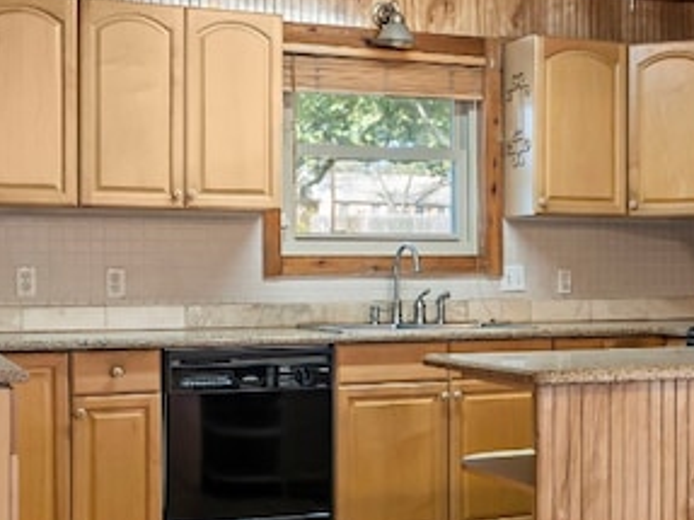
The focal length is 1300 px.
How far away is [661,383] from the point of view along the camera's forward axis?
3.13 meters

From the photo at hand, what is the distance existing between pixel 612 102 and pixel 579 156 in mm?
281

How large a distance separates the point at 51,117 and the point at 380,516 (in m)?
1.88

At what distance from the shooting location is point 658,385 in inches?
123

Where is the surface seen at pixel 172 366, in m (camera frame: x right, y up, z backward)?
(-0.60, -0.37, -4.63)

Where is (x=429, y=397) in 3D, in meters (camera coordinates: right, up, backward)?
(0.31, -0.52, -4.93)

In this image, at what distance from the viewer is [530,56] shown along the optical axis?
5.44 m

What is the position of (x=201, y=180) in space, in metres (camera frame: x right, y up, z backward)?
(-0.54, 0.30, -4.97)

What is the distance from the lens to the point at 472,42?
18.5 ft

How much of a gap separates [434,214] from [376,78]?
2.17ft

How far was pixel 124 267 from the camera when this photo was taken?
520 cm

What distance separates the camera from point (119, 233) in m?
5.19

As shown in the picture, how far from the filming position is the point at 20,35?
4.76 metres

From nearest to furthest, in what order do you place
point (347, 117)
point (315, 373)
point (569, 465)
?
1. point (569, 465)
2. point (315, 373)
3. point (347, 117)

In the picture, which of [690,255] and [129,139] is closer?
[129,139]

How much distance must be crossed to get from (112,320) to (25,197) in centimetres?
63

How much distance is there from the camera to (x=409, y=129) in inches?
226

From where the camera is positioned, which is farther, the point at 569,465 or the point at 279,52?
the point at 279,52

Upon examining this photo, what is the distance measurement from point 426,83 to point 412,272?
0.82 meters

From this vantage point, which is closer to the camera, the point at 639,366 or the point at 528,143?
the point at 639,366

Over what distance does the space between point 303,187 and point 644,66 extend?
1543 mm

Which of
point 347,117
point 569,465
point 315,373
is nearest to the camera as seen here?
point 569,465

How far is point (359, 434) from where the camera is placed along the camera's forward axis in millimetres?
4846
